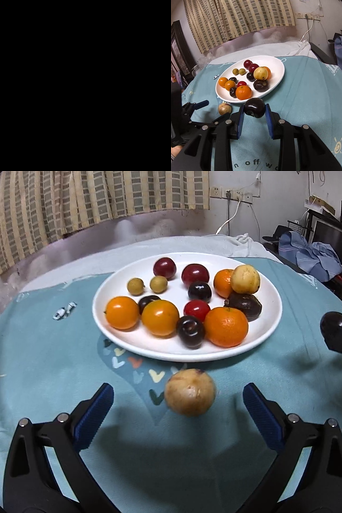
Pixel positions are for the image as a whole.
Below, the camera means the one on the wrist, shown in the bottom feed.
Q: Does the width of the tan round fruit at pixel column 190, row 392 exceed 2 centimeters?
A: Yep.
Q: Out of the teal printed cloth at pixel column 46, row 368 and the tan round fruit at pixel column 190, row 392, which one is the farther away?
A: teal printed cloth
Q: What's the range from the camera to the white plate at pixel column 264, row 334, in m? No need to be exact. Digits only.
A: 0.13
